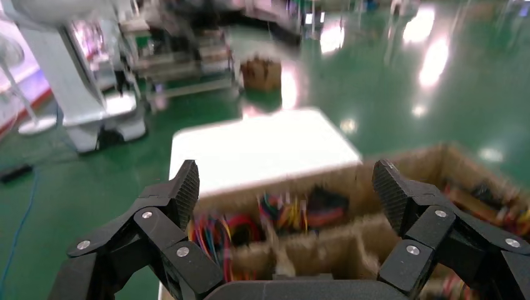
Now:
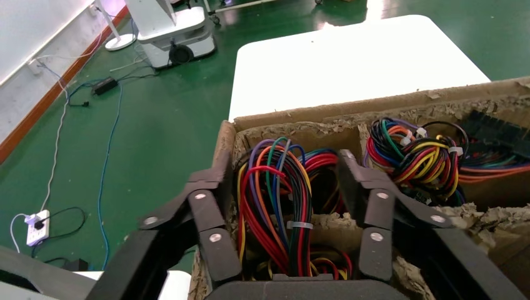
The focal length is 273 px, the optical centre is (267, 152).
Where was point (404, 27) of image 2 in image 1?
[302, 120]
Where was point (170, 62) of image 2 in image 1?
[98, 146]
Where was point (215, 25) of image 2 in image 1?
[146, 111]
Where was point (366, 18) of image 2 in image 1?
[282, 105]
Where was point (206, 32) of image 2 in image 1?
[137, 117]
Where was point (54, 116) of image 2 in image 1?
out of view
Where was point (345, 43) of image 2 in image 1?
[260, 133]
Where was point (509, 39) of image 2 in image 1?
[384, 122]
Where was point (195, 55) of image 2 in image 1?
[126, 139]
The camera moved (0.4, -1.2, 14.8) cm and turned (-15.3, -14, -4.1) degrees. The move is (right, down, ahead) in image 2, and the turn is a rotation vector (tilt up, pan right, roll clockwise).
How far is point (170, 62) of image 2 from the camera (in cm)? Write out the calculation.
Same point in image 1: (98, 146)
Lens distortion: small
Corrected for the turn = (98, 146) rotated by (15.3, 14, 4.1) degrees = (178, 66)
Disparity in x = 178 − 170 = 8 px, too small to triangulate
Depth ≈ 236.3 cm
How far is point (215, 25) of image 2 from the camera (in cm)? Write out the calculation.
Same point in image 1: (146, 111)
Lens distortion: small
Corrected for the turn = (146, 111) rotated by (15.3, 14, 4.1) degrees = (219, 31)
Disparity in y = 31 − 25 = 6 px, too small to triangulate
Depth ≈ 283.4 cm
